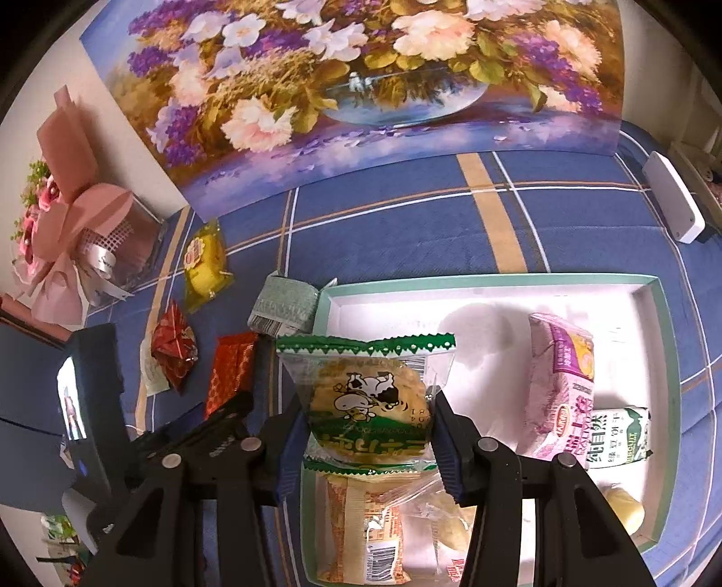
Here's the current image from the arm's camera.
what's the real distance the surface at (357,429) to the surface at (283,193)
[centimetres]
Close to 31.2 centimetres.
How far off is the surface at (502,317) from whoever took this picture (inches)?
Depth: 7.6 inches.
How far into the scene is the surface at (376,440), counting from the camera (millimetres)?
It's 97 millimetres away.
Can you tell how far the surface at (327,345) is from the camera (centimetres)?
I'd say 9.6 centimetres.
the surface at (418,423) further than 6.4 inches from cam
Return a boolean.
False
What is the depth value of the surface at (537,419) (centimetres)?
About 12.9 centimetres.
